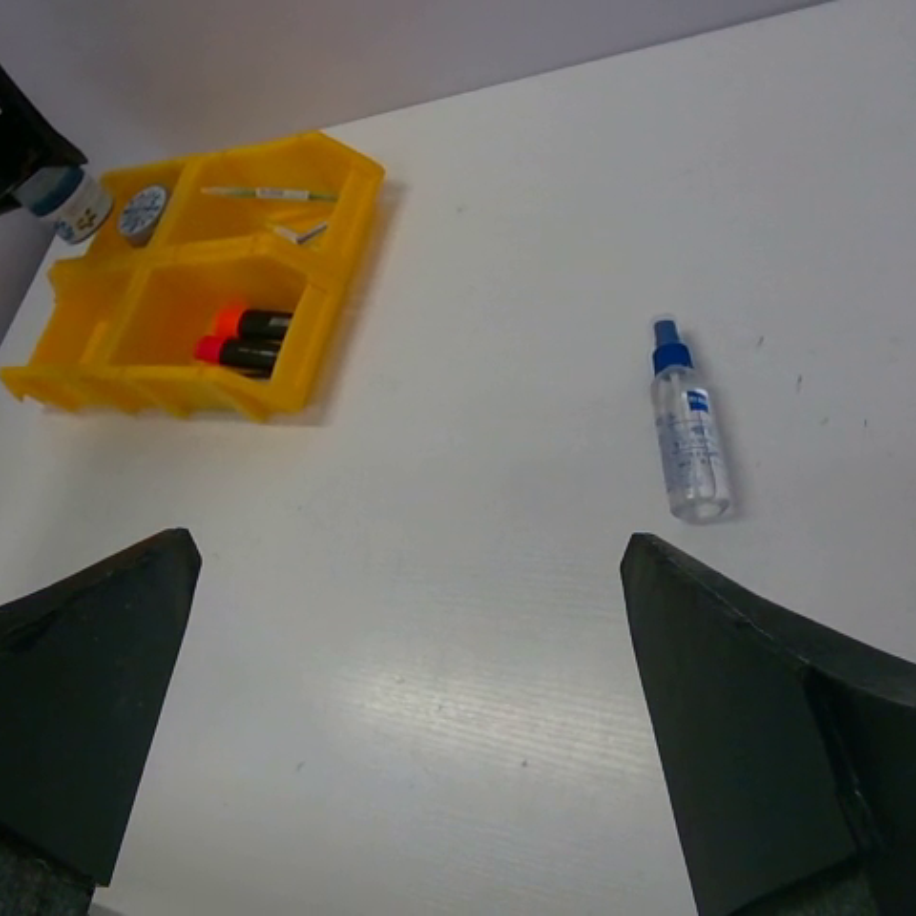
How wide does the hand have to open to take the bottle at (695, 472)? Use mm. Digits only. 31
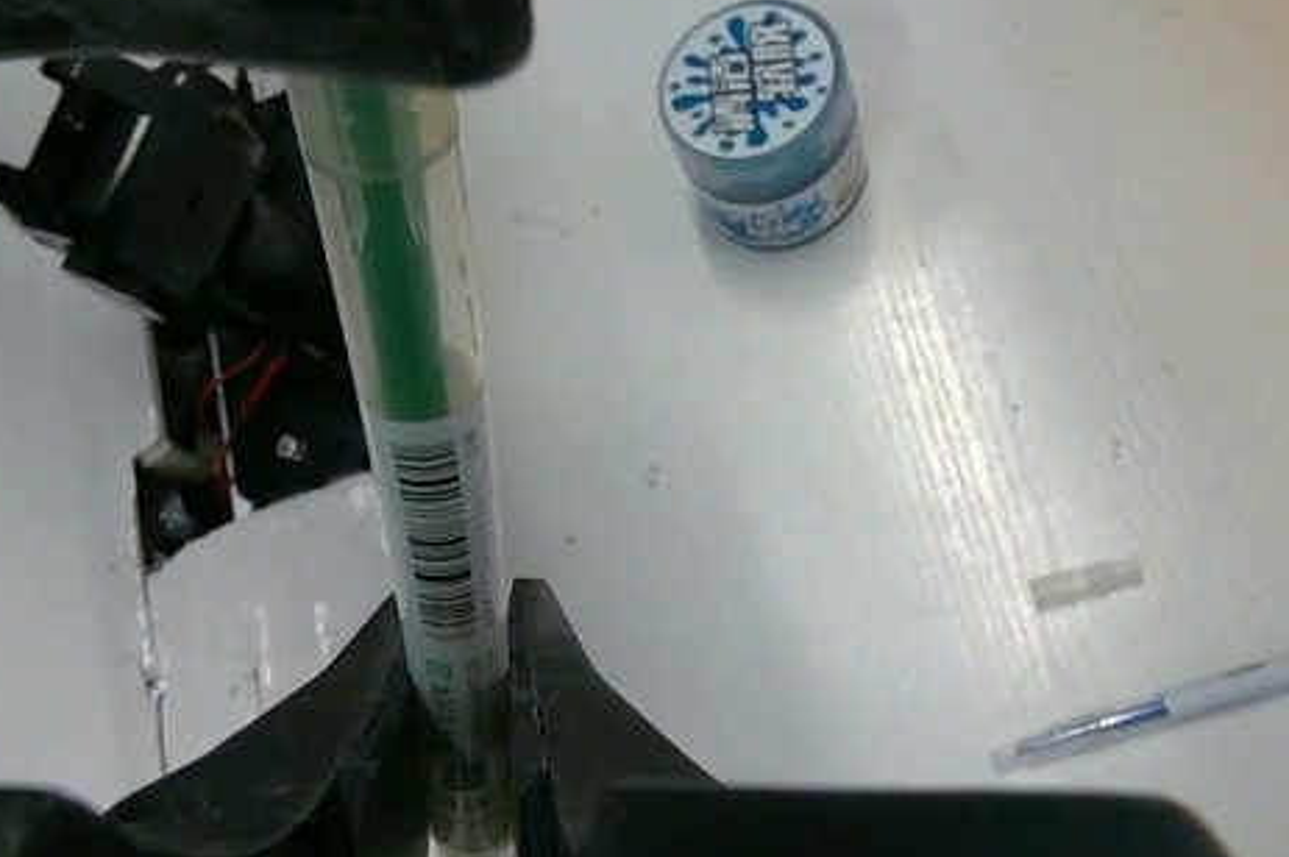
How wide does the hand have to open to take the round blue roll at (755, 84)? Use mm. Digits only. 61
